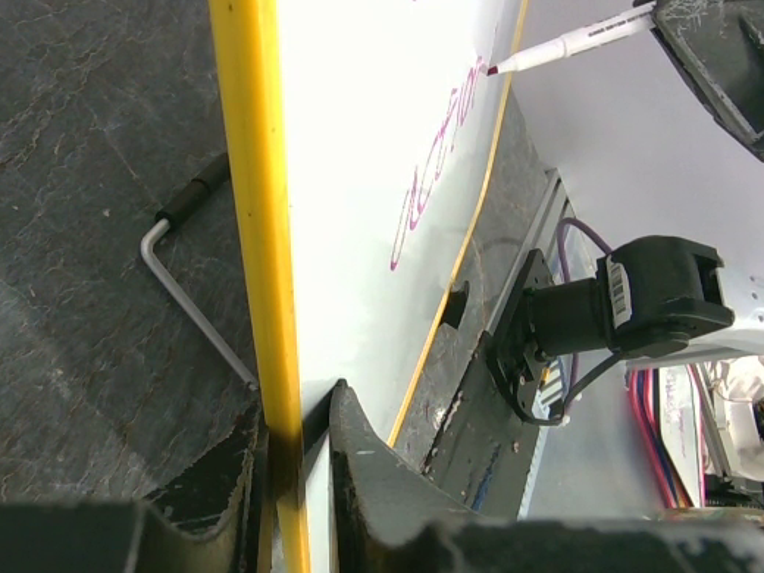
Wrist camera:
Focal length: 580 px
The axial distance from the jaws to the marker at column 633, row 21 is 176 millimetres.
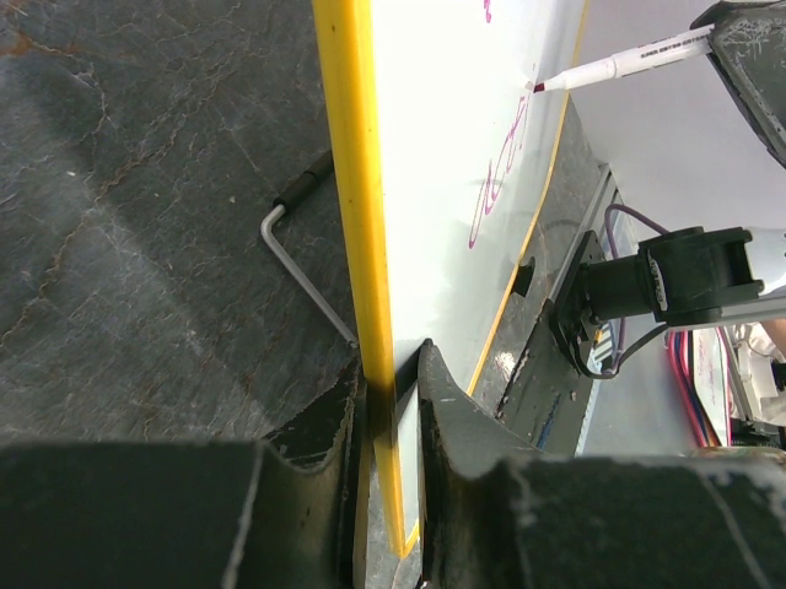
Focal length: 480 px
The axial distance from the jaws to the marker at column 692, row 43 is 123 millimetres.
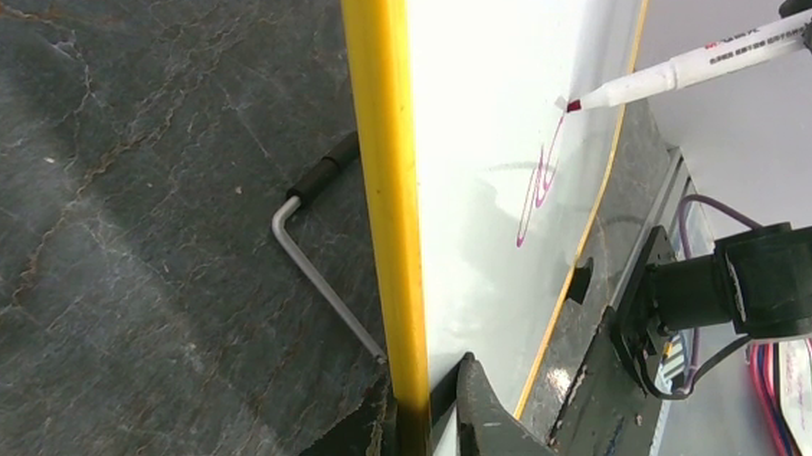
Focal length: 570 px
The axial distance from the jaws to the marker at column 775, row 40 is 82 millimetres.
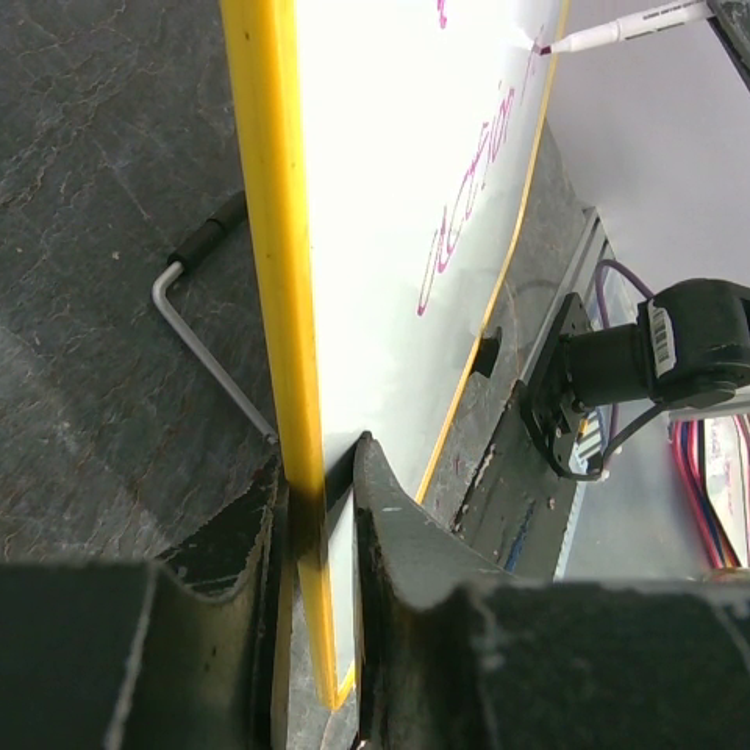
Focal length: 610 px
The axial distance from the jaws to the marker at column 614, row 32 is 223 millimetres.
